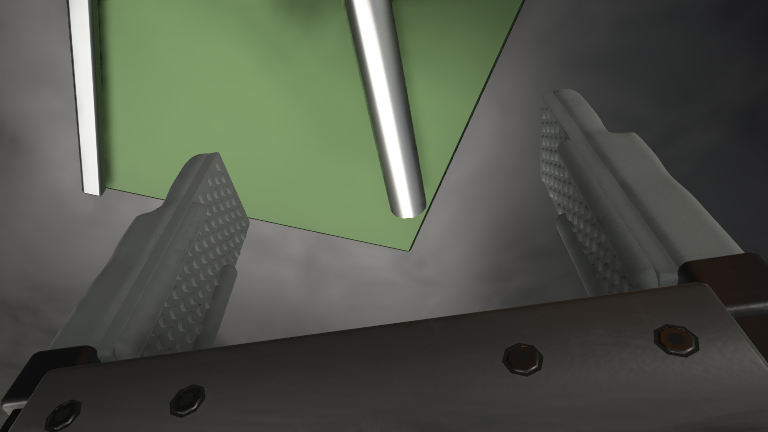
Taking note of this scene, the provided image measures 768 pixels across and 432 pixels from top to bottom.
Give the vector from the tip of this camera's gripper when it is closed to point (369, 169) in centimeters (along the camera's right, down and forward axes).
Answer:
(-0.7, -0.9, 11.4)

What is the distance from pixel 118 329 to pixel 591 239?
0.326ft

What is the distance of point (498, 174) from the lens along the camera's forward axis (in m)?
0.298

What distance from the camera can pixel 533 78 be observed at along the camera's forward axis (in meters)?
0.261

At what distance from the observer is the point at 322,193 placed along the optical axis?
0.906 ft

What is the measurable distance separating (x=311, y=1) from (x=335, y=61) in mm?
28

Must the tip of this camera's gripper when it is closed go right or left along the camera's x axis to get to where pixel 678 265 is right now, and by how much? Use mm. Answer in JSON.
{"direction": "right", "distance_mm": 48}

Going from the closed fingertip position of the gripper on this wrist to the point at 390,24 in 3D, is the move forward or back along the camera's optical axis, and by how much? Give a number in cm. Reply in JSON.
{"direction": "forward", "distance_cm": 5.2}

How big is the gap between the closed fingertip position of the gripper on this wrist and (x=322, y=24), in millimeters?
99

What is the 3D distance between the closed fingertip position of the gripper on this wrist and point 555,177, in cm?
5.1

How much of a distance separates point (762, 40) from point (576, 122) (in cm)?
20.4

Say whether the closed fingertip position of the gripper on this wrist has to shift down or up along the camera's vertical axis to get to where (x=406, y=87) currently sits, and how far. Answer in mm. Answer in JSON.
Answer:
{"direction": "up", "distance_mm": 43}

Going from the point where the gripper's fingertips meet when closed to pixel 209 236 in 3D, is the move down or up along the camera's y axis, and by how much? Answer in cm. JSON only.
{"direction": "down", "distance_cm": 2.2}

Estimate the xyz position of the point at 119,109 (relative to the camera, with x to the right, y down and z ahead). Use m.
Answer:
(-0.129, -0.052, 0.242)

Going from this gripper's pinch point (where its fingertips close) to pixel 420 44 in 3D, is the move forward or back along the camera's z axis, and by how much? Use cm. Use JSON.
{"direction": "forward", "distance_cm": 7.3}

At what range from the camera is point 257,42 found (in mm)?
223

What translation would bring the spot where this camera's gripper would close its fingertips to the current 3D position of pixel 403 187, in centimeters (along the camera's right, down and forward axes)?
(1.0, 0.2, 9.8)

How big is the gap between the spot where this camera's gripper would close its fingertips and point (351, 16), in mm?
82

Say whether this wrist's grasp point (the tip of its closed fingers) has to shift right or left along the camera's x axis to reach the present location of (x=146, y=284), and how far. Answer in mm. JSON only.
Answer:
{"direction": "left", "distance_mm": 49}

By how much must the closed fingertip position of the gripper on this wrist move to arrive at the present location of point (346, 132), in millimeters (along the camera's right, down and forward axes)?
(-19, -26, 100)
